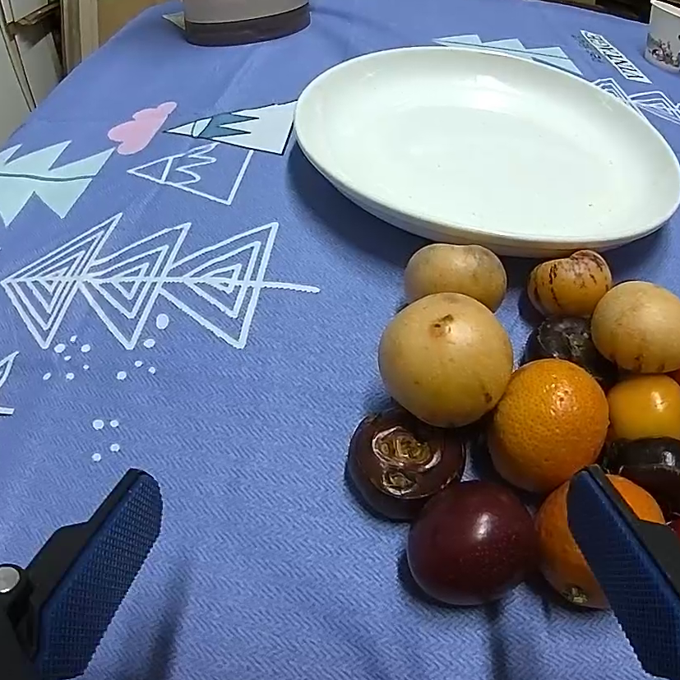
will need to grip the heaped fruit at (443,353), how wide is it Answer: 4.4 cm
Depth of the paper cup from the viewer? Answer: 46.6 cm
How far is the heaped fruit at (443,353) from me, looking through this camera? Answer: 15.8 cm
